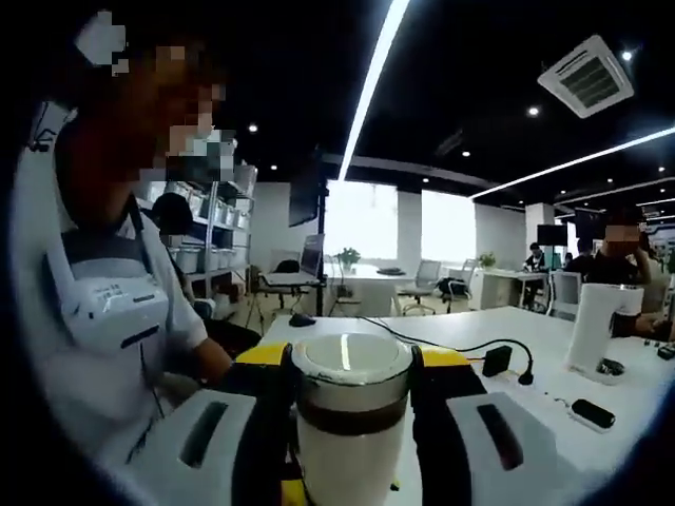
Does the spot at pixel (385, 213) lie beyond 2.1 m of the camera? yes
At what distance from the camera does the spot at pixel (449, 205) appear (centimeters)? 533.8 cm.
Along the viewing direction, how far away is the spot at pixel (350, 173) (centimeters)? Depth: 506.4 cm.
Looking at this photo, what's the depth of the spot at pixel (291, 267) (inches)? The depth is 122.5 in.
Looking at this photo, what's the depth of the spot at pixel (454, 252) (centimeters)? The camera is 520.4 cm from the spot at pixel (454, 252).
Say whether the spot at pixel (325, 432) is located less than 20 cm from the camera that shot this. yes
